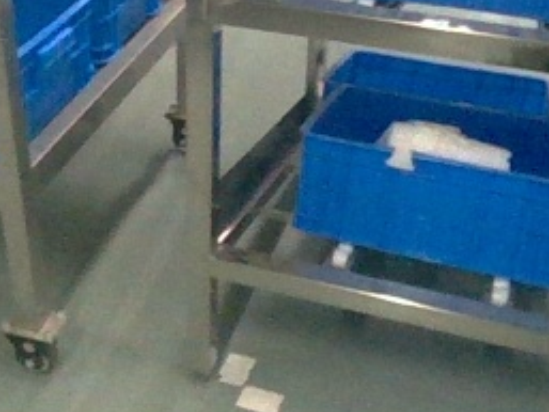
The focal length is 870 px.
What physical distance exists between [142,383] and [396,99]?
2.153ft

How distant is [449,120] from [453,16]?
1.557 ft

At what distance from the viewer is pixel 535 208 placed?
4.081 feet

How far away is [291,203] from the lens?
5.122 ft

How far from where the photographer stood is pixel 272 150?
161.1cm

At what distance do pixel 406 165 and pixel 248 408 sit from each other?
47.8 cm

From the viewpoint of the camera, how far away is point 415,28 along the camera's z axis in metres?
1.025

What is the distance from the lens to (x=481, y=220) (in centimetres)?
127.5

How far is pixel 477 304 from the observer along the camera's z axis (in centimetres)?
126.1

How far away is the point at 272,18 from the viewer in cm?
107.3

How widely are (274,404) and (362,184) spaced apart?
1.312ft

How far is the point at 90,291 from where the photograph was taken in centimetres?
164.3

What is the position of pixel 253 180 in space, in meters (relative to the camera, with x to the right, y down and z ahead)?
(-0.039, -0.046, 1.540)

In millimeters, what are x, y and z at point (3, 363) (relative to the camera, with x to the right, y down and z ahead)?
(-465, 271, 1477)

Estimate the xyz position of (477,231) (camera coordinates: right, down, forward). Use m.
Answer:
(0.295, 0.037, 1.285)

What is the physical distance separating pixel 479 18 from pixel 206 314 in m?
0.613

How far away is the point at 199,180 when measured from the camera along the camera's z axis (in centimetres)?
122.9
